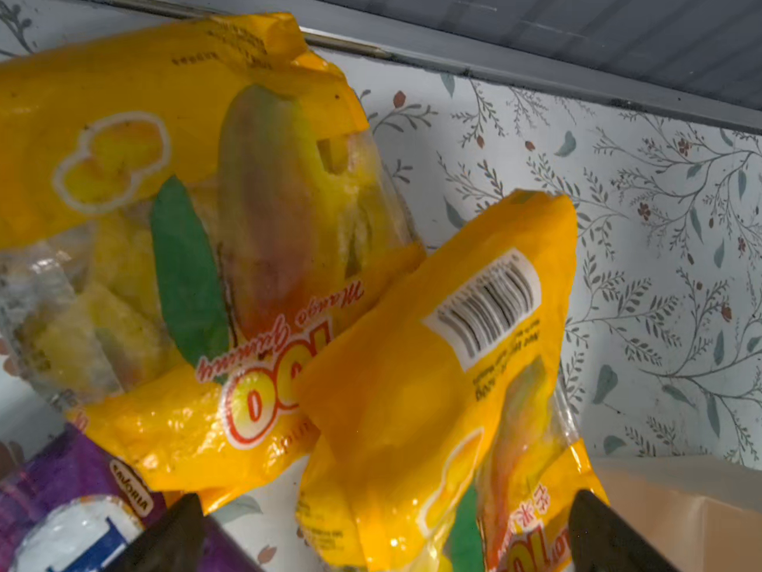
(1) Sharing only one half of the picture, right or left, which half would mostly show the yellow snack packet at x=192, y=225?
Solution: left
(2) Which half of the photo could be discarded by mistake without losing the yellow snack packet at x=192, y=225, right or left?
Solution: right
